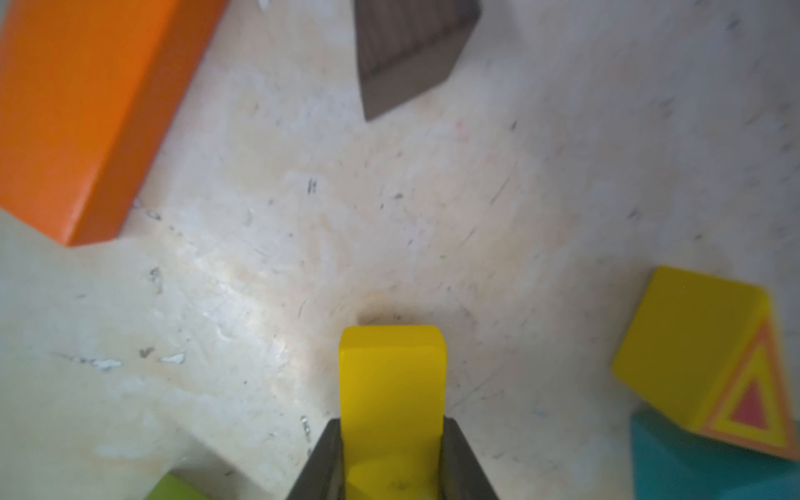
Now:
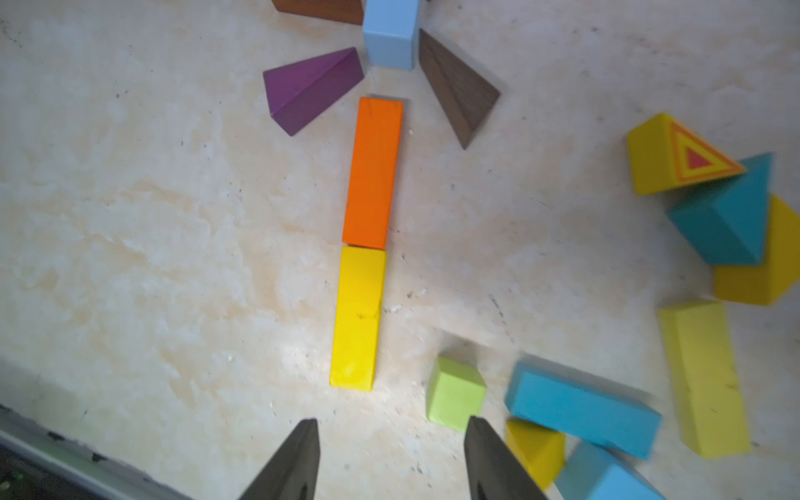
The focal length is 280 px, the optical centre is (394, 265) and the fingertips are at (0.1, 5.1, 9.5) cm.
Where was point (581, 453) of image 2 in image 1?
out of view
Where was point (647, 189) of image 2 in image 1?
[635, 387]
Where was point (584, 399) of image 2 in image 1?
out of view
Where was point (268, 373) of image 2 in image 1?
out of view
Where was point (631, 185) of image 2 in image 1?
[611, 353]
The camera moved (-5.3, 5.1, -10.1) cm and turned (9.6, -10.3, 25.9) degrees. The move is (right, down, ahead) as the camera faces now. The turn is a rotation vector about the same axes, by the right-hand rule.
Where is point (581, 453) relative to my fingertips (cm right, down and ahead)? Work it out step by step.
Same point in image 1: out of view, so can't triangulate
Estimated depth ≈ 18.4 cm
Right of the camera ≈ 12.3 cm
Down from the camera ≈ 11.5 cm
Offset = (right, down, depth) - fingertips = (12.3, 11.5, 18.4) - (0.1, 5.1, 9.5) = (12.2, 6.4, 8.9) cm
Between the fingers? no
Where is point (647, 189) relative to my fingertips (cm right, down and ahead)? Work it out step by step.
Same point in image 1: (635, 387)
Lens distortion: small
With the camera's turn undone = (635, 387) rotated by (-9.6, 10.3, -25.9) degrees = (814, 309)
Disparity in x = 814 - 647 = 167 px
Pixels from centre = 814 - 394 = 420 px
Depth = (focal length · move right - pixels from centre · move ahead) / disparity = (280 · (-5.3) - 420 · (-10.1)) / 167 = (-1484 - (-4242)) / 167 = 2758 / 167 = 16.5 cm
Right of the camera ≈ 14.9 cm
Down from the camera ≈ -4.2 cm
Offset = (right, down, depth) - fingertips = (14.9, -4.2, 16.5) - (0.1, 5.1, 9.5) = (14.8, -9.3, 7.0) cm
Between the fingers? no
